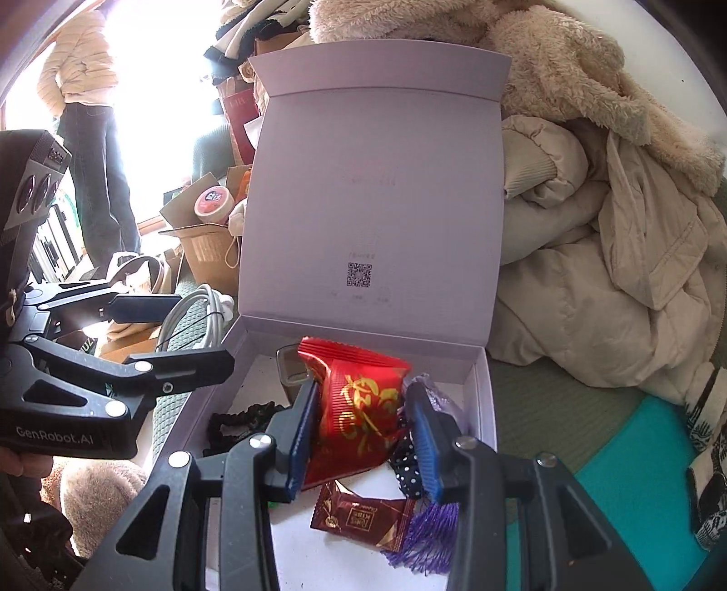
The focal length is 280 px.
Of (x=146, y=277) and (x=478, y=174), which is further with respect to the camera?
(x=146, y=277)

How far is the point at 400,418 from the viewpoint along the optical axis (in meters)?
0.107

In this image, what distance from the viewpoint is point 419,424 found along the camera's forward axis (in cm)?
9.2

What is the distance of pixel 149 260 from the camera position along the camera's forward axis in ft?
1.694

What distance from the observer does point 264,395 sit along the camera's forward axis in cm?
24.3

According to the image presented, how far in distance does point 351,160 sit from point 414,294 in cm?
12.2

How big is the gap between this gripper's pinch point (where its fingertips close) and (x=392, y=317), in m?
0.103

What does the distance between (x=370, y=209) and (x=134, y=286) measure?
592mm

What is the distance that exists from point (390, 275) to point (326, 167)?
10.6cm

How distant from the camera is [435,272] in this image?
21.1cm

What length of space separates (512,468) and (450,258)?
0.168m

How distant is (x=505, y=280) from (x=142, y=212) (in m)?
2.028

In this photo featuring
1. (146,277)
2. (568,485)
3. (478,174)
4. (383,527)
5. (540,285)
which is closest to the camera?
(568,485)

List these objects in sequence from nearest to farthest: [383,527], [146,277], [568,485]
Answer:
[568,485]
[383,527]
[146,277]

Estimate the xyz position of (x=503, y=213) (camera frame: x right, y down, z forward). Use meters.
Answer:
(0.114, -0.080, 0.194)

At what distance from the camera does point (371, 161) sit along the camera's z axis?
0.204 metres

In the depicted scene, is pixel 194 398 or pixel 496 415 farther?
pixel 496 415

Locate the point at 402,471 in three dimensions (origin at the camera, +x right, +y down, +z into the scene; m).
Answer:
(0.030, 0.114, 0.178)

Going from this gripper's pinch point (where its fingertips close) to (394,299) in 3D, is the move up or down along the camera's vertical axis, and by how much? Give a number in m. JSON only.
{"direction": "up", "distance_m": 0.048}

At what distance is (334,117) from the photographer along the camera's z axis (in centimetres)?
20.3

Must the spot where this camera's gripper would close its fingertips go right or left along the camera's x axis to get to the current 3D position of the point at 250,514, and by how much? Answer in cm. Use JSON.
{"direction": "left", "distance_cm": 2.6}

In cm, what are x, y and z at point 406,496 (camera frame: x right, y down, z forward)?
(3.3, 13.3, 17.0)

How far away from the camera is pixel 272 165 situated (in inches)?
8.56

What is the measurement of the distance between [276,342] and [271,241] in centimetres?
9.4

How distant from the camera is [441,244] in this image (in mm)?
206

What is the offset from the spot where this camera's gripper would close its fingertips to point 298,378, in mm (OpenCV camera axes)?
(-49, 13, 80)

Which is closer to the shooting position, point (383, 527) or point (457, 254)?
point (383, 527)
